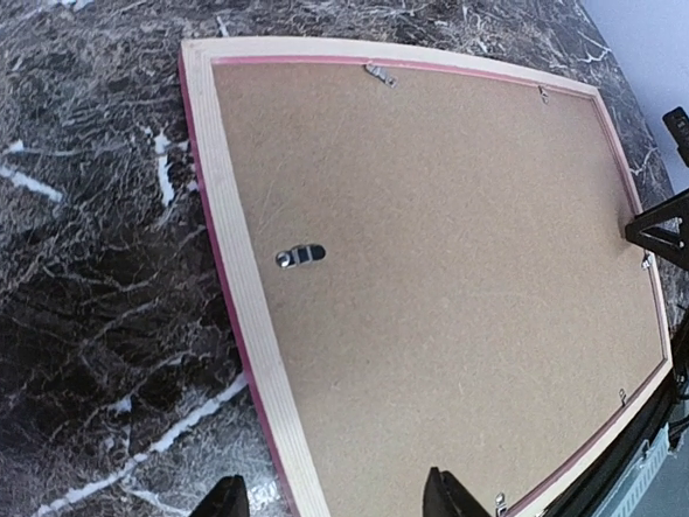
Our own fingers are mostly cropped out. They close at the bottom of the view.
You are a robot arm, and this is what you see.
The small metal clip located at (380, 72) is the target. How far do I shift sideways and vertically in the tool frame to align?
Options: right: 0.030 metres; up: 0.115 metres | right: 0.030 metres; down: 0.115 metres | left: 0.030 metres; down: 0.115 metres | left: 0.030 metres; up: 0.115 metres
right: 0.030 metres; up: 0.115 metres
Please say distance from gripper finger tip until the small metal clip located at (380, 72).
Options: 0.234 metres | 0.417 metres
0.234 metres
